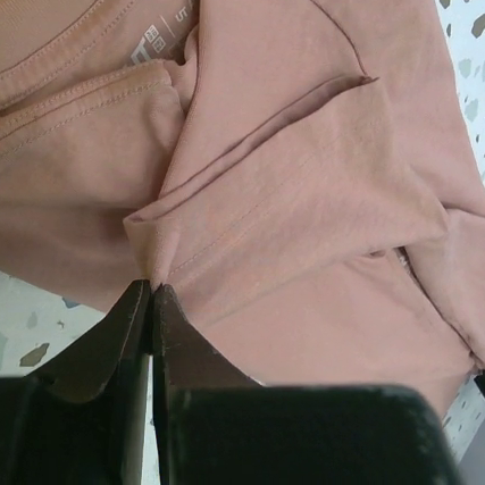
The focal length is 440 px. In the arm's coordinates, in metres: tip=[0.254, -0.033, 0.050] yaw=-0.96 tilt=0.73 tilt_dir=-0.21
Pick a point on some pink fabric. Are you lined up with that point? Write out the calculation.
Pink fabric: at (256, 169)
Spot straight below the gripper: (100, 245)
Gap right in the picture: about 0.073 m
Gap up in the picture: about 0.024 m
Picture right, in the arm's axes = (cos(yaw), sin(yaw)) = (cos(-0.96), sin(-0.96)) = (0.574, -0.819)
Picture up, in the arm's axes = (-sin(yaw), cos(yaw)) = (0.819, 0.574)
Move = gap right * picture right + gap up * picture up = 0.073 * (0.574, -0.819) + 0.024 * (0.819, 0.574) = (0.062, -0.046) m
Target = tip + move = (0.254, -0.033) + (0.062, -0.046) = (0.316, -0.079) m
Distance to move = sqrt(0.062^2 + (-0.046)^2) = 0.077 m
Lined up (within 0.02 m)? 0.077 >= 0.02, so no
